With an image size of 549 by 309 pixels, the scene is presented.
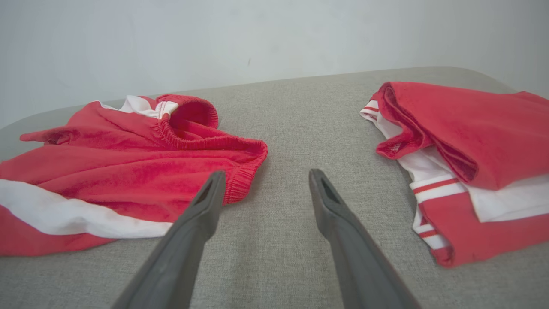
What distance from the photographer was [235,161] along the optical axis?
0.623ft

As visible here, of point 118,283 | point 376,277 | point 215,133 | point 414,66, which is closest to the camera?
point 376,277

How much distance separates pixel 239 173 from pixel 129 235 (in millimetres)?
94

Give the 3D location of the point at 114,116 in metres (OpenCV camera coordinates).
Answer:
(-0.197, -0.045, 0.255)

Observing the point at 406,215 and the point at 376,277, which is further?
the point at 406,215

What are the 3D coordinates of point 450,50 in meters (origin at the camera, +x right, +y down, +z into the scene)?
(0.418, -0.241, 0.479)

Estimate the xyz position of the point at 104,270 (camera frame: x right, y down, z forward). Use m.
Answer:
(-0.123, 0.086, 0.148)

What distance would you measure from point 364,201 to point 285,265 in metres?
0.075

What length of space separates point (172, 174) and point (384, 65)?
54.5 cm

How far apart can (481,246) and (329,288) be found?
0.094 meters

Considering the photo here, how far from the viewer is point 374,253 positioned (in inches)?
2.50

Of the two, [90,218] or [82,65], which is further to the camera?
[82,65]

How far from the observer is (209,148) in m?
0.193

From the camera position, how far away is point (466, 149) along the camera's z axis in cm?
14.1

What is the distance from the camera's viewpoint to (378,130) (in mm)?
216

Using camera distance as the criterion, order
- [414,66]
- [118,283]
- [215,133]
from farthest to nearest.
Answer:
[414,66], [215,133], [118,283]

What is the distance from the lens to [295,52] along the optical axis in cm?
51.0

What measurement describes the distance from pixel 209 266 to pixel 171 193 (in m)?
0.060

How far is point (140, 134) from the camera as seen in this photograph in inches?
8.26

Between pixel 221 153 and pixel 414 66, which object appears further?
pixel 414 66

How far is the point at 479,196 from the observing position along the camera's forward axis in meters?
0.132

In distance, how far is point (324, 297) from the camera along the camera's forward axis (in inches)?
4.72

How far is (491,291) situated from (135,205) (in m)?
0.239
